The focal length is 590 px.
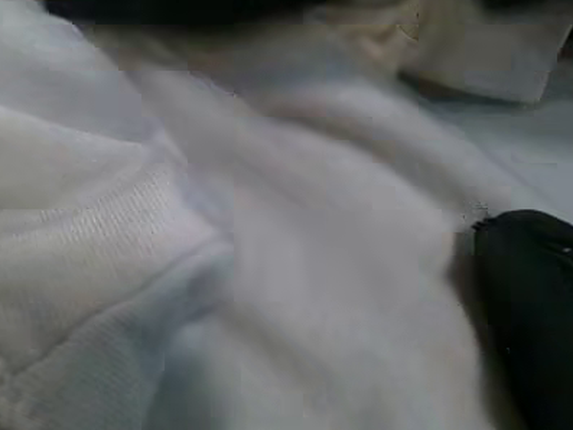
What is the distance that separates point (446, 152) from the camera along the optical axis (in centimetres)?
12.7

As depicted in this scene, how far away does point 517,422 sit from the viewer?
0.288 ft

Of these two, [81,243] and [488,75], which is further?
[488,75]

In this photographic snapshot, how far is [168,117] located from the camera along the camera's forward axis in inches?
4.24

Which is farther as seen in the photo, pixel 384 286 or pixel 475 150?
pixel 475 150

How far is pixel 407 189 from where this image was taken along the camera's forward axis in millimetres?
119

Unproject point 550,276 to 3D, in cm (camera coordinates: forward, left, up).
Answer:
(8.1, -3.5, -0.8)

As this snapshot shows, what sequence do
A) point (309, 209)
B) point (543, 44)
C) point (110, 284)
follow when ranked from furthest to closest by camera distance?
point (543, 44) > point (309, 209) > point (110, 284)

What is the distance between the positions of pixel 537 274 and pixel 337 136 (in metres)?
0.05

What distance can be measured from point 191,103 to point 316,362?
2.30 inches

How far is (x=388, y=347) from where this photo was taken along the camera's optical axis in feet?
0.30

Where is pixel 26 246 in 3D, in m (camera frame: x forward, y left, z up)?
(0.060, 0.028, -0.003)

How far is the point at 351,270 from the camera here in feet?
0.33

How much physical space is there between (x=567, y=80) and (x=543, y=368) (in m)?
0.15

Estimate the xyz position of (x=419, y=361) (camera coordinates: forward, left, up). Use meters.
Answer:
(0.091, -0.020, -0.022)

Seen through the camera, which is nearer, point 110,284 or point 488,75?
point 110,284

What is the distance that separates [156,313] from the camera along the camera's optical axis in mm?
65

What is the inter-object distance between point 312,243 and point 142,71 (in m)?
0.05

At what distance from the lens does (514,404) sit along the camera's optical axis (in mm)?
89

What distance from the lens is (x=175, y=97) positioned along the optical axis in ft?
0.37

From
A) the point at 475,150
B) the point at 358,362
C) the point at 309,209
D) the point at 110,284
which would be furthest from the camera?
the point at 475,150

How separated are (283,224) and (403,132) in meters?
0.04
